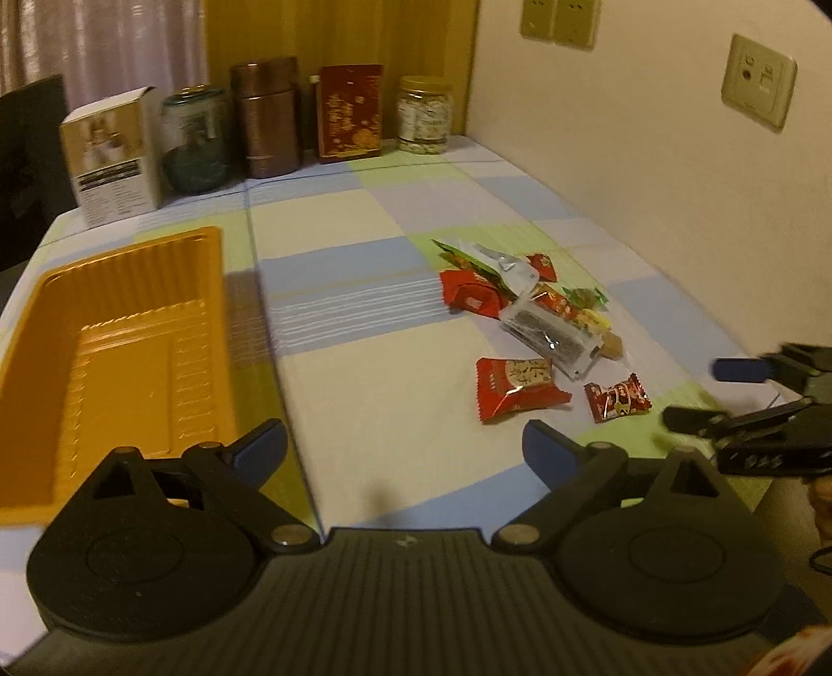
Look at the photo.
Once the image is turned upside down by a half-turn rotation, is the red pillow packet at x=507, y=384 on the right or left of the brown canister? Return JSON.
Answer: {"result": "left"}
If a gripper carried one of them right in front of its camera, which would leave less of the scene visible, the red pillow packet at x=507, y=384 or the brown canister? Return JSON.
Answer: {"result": "the brown canister"}
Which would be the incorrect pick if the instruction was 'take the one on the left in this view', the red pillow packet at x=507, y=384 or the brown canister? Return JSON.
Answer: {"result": "the red pillow packet"}
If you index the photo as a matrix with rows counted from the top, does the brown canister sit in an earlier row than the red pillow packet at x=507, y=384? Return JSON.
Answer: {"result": "yes"}
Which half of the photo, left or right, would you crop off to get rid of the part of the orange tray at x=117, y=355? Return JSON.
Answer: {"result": "left"}
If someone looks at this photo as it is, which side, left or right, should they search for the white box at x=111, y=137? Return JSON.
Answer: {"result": "left"}
